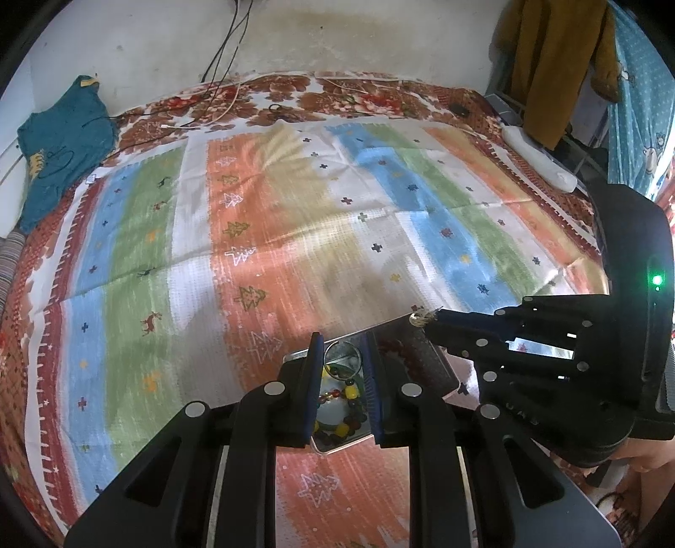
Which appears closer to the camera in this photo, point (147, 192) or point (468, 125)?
point (147, 192)

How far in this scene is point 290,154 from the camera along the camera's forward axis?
50.0cm

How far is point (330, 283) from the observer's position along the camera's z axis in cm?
33.6

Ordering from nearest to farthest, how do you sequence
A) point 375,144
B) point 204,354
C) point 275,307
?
point 204,354 < point 275,307 < point 375,144

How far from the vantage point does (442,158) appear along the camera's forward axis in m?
0.61

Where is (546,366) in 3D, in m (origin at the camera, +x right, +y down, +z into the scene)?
(0.096, 0.042, 0.088)

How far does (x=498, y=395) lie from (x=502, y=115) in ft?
4.37

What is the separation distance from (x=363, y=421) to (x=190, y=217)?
0.39 metres

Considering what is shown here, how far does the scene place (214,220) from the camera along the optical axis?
36.9 centimetres

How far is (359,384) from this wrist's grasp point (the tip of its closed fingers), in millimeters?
146

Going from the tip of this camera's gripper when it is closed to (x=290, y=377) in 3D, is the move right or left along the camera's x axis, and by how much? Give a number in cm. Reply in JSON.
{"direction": "left", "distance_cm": 1.8}

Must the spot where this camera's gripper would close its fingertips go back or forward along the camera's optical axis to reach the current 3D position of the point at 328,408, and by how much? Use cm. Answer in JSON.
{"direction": "forward", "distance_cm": 11.0}

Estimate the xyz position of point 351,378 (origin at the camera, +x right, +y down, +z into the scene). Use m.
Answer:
(0.010, 0.105, 0.256)

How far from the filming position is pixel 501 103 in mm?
888

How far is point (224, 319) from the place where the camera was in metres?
0.28

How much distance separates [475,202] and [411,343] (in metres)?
0.40

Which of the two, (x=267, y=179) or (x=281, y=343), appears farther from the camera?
(x=267, y=179)

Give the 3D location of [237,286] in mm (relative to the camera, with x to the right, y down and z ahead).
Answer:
(-132, 11, 309)

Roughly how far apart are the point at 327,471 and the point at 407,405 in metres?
0.20

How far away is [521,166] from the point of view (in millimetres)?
734

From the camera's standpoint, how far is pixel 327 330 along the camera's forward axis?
297 millimetres

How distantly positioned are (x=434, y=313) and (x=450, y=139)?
772 mm

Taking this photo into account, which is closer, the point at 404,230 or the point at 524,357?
the point at 524,357

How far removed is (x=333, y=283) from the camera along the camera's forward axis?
33.6cm

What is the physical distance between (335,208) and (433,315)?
11.31 inches

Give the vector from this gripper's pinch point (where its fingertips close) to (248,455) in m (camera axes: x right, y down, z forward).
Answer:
(-0.022, 0.007, -0.083)

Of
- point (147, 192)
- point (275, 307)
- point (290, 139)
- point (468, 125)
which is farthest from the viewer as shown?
point (468, 125)
